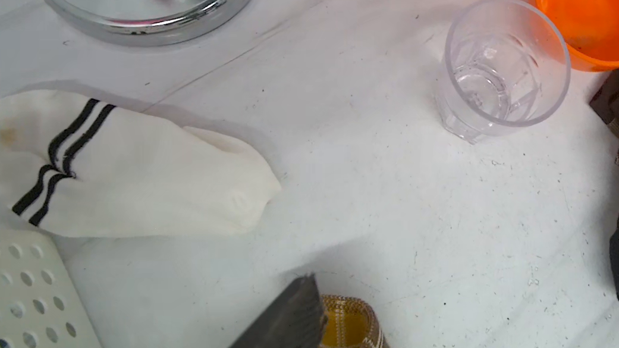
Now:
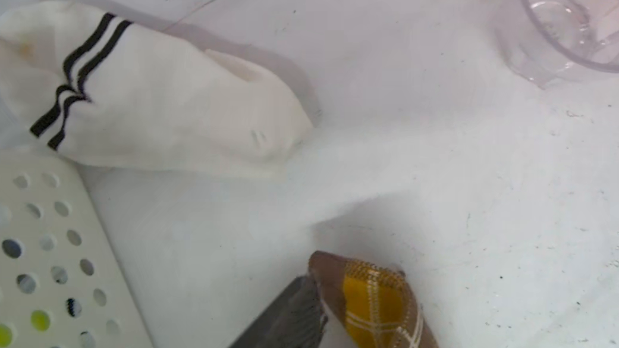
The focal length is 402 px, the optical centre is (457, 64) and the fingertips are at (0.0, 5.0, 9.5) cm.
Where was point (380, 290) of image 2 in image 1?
[346, 316]
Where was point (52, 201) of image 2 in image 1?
[39, 271]
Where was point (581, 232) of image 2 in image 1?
[508, 258]
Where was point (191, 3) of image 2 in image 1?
[169, 86]
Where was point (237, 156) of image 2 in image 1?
[213, 218]
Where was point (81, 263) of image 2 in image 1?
[66, 326]
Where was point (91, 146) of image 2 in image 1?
[75, 218]
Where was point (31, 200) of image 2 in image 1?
[23, 269]
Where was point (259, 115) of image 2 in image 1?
[235, 180]
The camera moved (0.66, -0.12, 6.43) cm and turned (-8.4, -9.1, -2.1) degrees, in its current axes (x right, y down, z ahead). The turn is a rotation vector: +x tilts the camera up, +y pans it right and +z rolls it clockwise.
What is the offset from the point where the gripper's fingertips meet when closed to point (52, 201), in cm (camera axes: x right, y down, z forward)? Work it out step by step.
Same point in image 1: (39, 271)
Lens distortion: small
Corrected for the turn = (39, 271) rotated by (8.4, 9.1, 2.1) degrees = (166, 169)
Parallax in x = 166 - 52 = 114 px
Pixels from centre = 166 - 457 = -291 px
Depth = (focal length · move right - pixels from centre · move ahead) / parallax = (402 · 0.66 - (-291) · 6.43) / 114 = (265.32 - (-1871.13)) / 114 = 2136.45 / 114 = 18.7 cm
Right of the camera ≈ -19.0 cm
Down from the camera ≈ 6.0 cm
Offset = (right, down, depth) - fingertips = (-19.0, 6.0, 18.7) - (0.0, 5.0, 9.5) = (-19.0, 1.0, 9.2) cm
Between the fingers? no
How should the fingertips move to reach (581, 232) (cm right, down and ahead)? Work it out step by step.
Same point in image 1: (508, 258)
Lens distortion: small, but non-square pixels can throw off triangulation
Depth by eye ≈ 23.6 cm
Right of the camera ≈ 7.3 cm
Down from the camera ≈ 9.2 cm
Offset = (right, down, depth) - fingertips = (7.3, 9.2, 23.6) - (0.0, 5.0, 9.5) = (7.3, 4.2, 14.1) cm
Between the fingers? no
